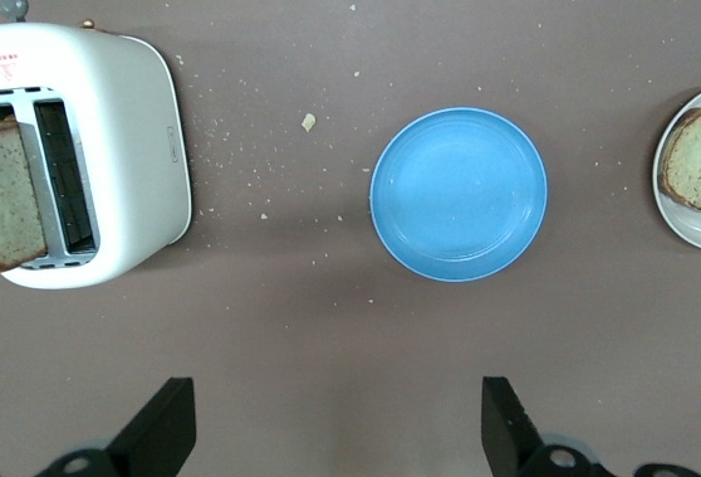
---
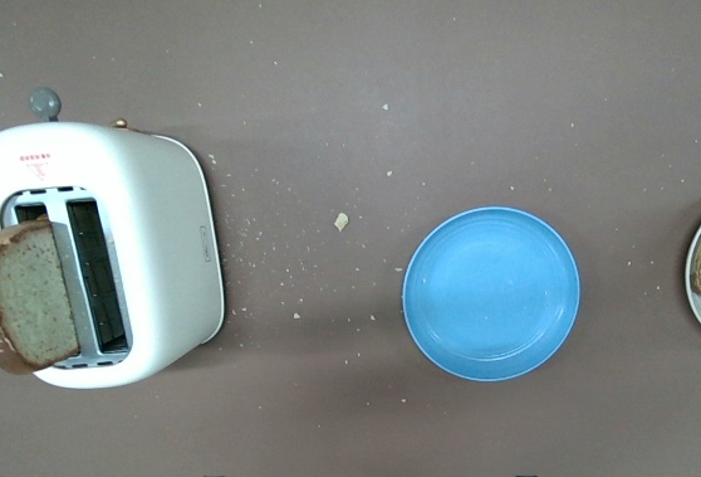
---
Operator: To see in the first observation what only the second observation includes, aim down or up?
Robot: up
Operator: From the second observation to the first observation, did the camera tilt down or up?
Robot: down
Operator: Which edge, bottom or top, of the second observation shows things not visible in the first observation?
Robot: top
